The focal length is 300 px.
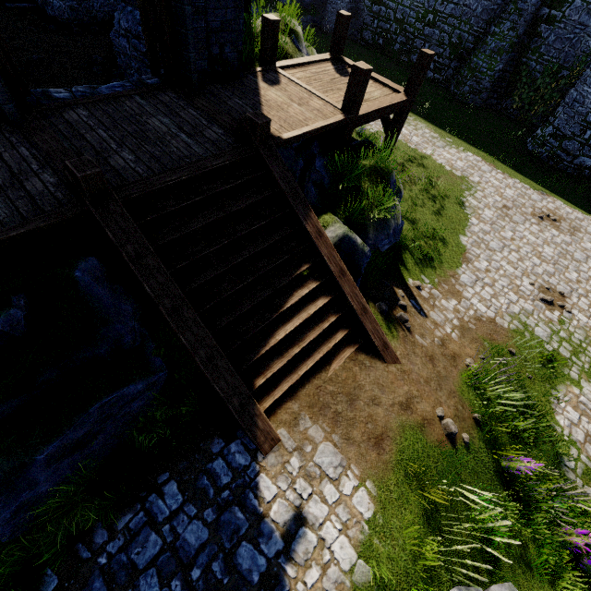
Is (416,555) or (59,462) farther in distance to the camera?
(416,555)

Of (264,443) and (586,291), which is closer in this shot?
(264,443)

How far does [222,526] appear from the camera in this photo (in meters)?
4.03

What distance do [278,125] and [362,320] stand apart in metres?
4.54

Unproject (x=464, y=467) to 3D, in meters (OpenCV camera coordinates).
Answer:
(3.32, 3.39, 5.82)

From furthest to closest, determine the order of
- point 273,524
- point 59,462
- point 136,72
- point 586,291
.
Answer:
point 586,291
point 136,72
point 273,524
point 59,462

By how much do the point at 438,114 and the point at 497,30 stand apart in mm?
6574

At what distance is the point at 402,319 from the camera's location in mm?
7363

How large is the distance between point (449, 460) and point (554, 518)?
3.37 m

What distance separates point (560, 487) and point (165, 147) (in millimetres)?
10924

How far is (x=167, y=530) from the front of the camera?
3.91 m

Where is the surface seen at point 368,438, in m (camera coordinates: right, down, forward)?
(1.28, 2.49, 5.15)

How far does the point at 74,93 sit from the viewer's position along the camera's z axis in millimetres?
5793

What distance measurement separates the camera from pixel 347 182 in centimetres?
723

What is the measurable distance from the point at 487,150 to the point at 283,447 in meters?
19.7

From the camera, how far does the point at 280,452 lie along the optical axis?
4.67 meters

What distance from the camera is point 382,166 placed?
764cm

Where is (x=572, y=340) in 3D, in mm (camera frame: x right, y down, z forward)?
(9082, 1466, 9672)

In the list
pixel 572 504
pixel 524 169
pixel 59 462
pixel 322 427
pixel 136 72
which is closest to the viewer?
pixel 59 462

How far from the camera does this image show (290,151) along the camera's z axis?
6656mm

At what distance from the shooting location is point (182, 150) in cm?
528

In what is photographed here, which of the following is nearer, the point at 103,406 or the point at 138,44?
the point at 103,406

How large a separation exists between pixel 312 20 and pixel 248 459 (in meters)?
33.4
